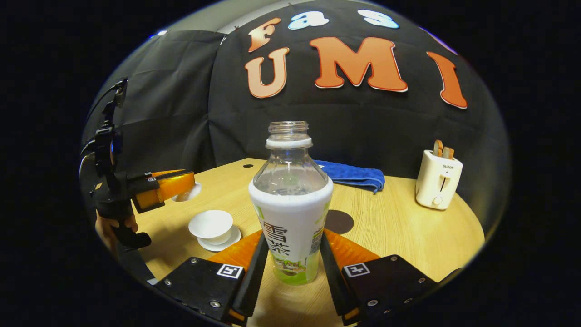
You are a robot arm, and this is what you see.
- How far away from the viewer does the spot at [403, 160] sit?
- 402 millimeters
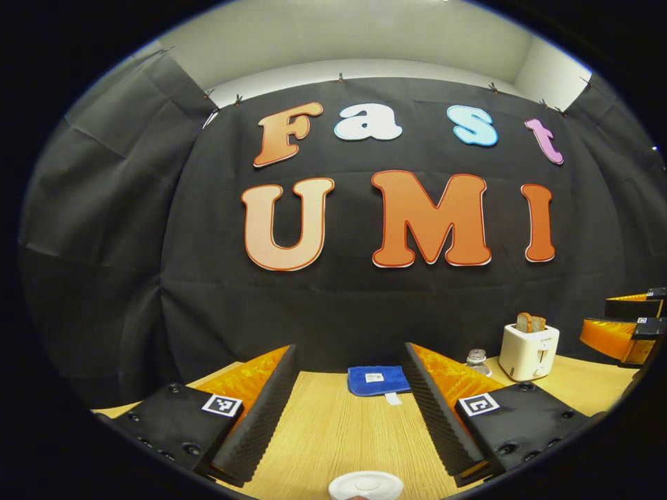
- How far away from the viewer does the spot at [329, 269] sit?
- 622 millimeters
